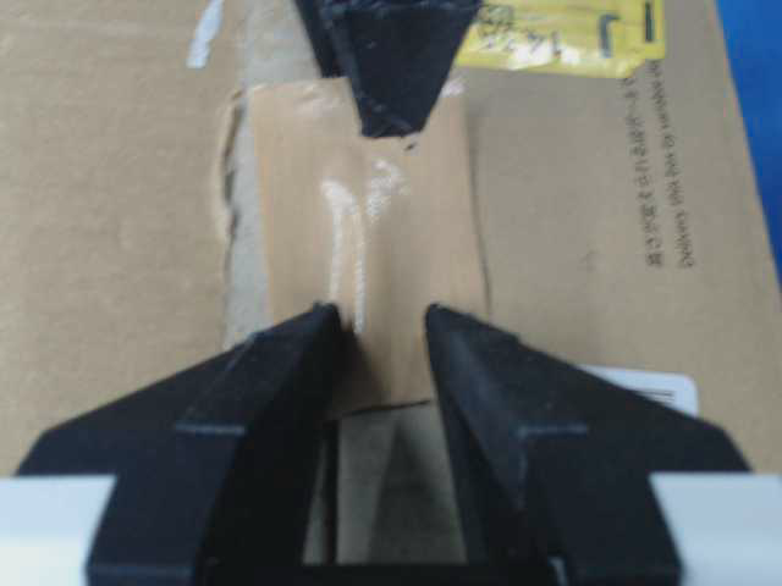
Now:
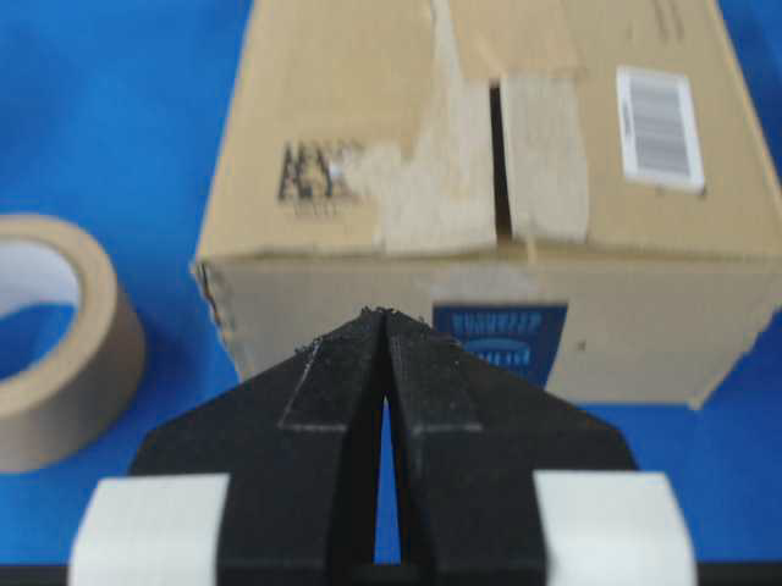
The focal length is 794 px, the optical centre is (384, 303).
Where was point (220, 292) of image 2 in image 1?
out of view
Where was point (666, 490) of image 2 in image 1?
on the gripper
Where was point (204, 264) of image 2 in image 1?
out of view
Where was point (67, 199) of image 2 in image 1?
out of view
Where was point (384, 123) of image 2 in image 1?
hidden
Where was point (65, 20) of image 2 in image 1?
out of view
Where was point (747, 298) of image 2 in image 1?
out of view
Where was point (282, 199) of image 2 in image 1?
out of view
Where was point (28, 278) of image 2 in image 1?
out of view
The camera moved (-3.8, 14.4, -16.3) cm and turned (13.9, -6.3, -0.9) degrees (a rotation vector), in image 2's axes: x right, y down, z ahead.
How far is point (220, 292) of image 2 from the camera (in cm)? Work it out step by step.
Match in image 1: out of view, so can't triangulate
Depth by eye ≈ 28.2 cm
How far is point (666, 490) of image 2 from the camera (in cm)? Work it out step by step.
Match in image 1: it moves with the camera, so can't triangulate
Depth by eye ≈ 8.2 cm
